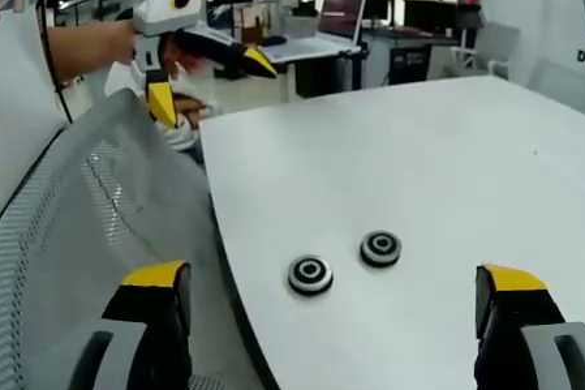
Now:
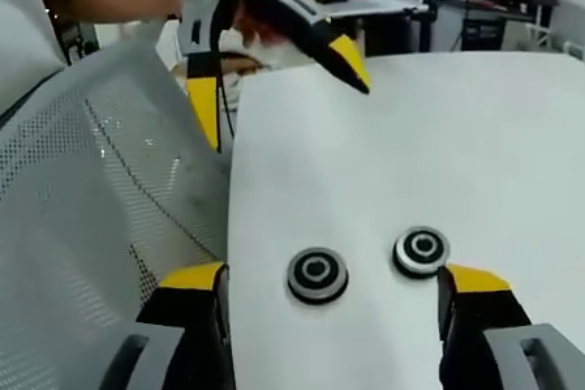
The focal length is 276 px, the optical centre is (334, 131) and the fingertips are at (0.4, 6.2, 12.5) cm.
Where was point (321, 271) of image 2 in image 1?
[313, 271]
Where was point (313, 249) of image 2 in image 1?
[305, 256]
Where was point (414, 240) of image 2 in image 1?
[375, 240]
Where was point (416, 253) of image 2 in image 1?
[377, 249]
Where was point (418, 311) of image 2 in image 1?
[387, 292]
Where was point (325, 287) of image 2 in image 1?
[318, 281]
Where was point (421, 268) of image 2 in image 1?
[383, 258]
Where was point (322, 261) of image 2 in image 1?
[313, 264]
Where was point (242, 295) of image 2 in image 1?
[253, 297]
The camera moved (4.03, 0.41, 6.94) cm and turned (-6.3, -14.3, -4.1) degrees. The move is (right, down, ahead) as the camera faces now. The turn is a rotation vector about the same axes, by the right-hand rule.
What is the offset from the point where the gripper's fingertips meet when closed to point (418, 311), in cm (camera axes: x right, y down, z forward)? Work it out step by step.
In image 1: (387, 292)
Lens distortion: too large to triangulate
Depth by eye ~ 15.8 cm
Right of the camera ~ 6.0 cm
Down from the camera ~ 12.7 cm
From the fingertips = (right, down, depth) - fingertips = (6.0, 12.7, 15.8) - (0.4, 6.2, 12.5) = (5.6, 6.5, 3.3) cm
Would closing now pinch that exact spot? no
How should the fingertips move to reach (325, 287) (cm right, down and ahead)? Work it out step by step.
In image 1: (318, 281)
Lens distortion: large, but it mostly cancels out here
Corrected for the turn = (318, 281) rotated by (6.3, 14.3, 4.1) degrees = (377, 246)
Parallax in x = 377 - 325 = 52 px
Pixels from centre = 377 - 334 = 43 px
Depth = (focal length * move right - pixels from centre * move ahead) / parallax = (276 * 4.03 - 43 * 6.94) / 52 = (1112.28 - 298.42) / 52 = 813.86 / 52 = 15.7 cm
Right of the camera ~ -0.6 cm
Down from the camera ~ 10.0 cm
From the fingertips = (right, down, depth) - fingertips = (-0.6, 10.0, 15.7) - (0.4, 6.2, 12.5) = (-1.0, 3.8, 3.2) cm
Would closing now pinch that exact spot? no
